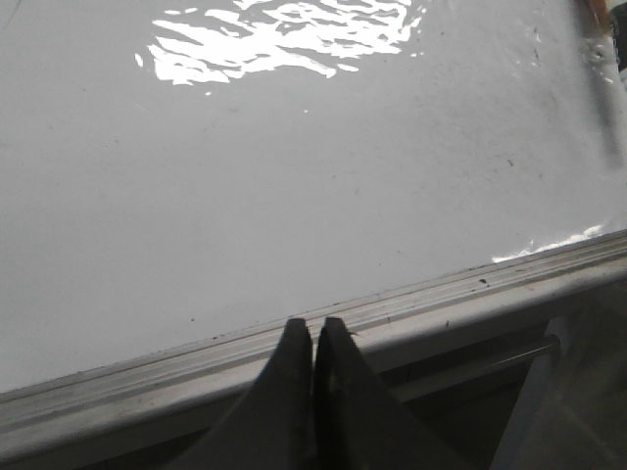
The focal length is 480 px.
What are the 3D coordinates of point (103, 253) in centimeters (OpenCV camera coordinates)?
(-6.7, 1.2, 15.4)

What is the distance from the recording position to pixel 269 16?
0.182 meters

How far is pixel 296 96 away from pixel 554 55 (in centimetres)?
12.3

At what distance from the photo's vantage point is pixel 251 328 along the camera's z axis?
162 millimetres

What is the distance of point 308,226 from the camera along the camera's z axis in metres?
0.173

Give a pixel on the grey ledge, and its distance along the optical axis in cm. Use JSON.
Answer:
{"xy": [411, 304], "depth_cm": 17.8}

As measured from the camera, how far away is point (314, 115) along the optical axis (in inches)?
7.11

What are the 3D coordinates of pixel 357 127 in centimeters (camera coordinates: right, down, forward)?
(1.6, -3.4, 18.5)

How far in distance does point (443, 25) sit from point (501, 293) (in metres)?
0.112

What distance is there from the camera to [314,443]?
0.347 feet

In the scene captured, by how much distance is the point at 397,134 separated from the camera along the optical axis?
189 mm

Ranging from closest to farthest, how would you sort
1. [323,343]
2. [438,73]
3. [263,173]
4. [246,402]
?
[246,402] → [323,343] → [263,173] → [438,73]

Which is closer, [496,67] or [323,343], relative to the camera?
[323,343]

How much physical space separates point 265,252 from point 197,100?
0.058 meters

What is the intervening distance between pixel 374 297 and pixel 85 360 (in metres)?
0.096

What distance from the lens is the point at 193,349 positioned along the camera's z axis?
0.156 metres

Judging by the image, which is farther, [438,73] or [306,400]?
[438,73]

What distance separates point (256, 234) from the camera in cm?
16.8
